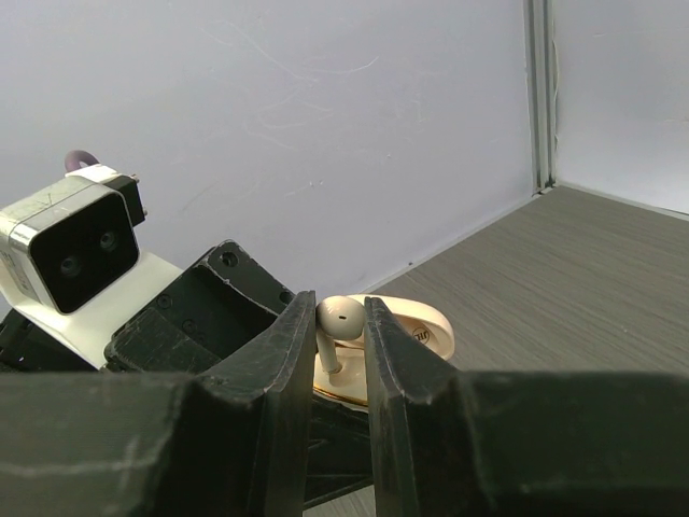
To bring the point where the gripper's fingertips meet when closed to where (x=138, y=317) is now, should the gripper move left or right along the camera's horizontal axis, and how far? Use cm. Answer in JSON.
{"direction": "left", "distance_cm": 7.6}

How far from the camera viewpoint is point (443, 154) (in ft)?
2.265

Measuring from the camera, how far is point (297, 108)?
558mm

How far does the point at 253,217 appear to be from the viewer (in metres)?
0.589

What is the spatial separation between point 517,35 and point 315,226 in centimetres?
44.5

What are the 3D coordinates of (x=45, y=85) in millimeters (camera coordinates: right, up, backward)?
(-314, 180, -435)

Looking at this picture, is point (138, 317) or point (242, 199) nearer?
point (138, 317)

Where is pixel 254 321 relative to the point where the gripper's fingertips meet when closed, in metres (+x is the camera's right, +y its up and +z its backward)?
(-0.038, -0.011, -0.040)

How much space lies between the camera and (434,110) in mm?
651

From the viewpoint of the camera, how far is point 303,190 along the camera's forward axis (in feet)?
1.987

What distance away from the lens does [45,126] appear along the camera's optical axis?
44.8 cm

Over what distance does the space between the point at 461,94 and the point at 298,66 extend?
10.74 inches

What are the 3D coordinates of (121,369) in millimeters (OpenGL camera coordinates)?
(-81, -40, -151)

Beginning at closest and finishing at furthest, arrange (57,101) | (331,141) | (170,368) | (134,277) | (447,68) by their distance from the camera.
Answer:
(170,368) → (134,277) → (57,101) → (331,141) → (447,68)

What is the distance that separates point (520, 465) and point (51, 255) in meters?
0.166

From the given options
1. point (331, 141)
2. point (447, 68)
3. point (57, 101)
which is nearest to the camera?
point (57, 101)

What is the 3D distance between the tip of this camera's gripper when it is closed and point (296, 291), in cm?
52.3

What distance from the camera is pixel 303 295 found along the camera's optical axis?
14.7 cm

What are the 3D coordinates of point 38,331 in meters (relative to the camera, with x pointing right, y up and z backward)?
(-0.145, -0.034, -0.196)

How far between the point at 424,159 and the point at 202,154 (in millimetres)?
342

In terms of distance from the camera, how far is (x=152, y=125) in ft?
1.613

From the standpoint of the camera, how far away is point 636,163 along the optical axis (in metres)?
0.648

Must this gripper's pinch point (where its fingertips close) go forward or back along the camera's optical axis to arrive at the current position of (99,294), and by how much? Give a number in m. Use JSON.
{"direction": "forward", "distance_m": 0.021}

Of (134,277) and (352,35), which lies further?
(352,35)

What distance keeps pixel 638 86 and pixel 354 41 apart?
1.344ft

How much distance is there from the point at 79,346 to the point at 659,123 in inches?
28.86

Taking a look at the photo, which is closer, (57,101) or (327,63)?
(57,101)
